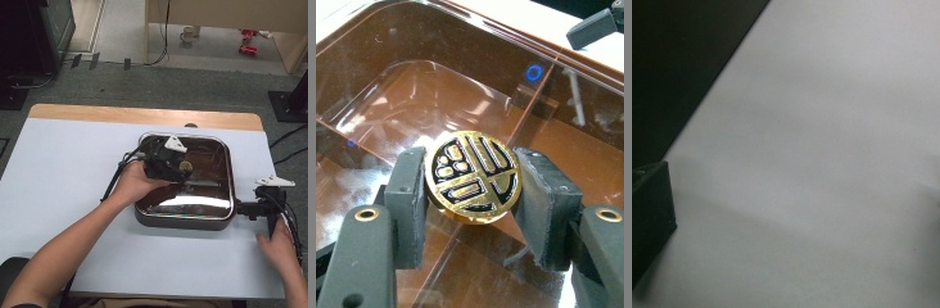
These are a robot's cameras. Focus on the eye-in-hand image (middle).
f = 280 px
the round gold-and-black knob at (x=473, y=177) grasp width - 3 cm
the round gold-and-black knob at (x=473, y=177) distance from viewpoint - 9 cm
